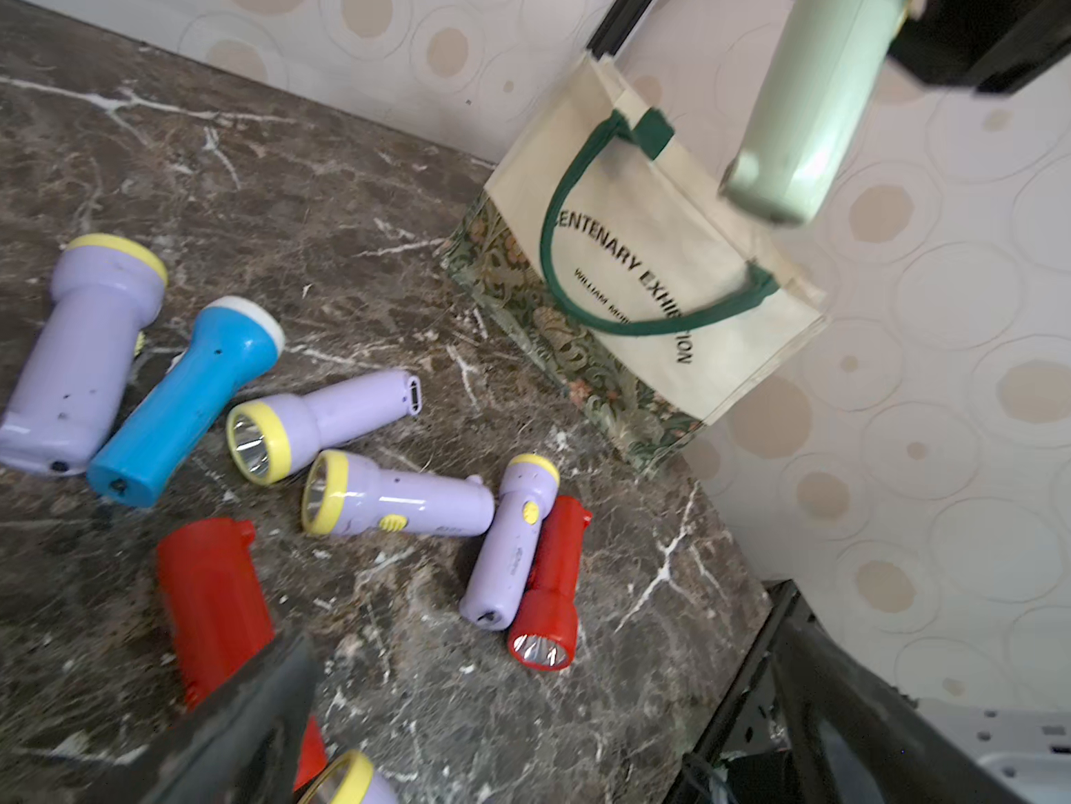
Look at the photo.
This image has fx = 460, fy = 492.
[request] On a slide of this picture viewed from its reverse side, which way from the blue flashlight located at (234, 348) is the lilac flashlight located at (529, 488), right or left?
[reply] left
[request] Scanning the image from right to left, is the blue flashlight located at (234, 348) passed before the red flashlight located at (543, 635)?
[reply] no
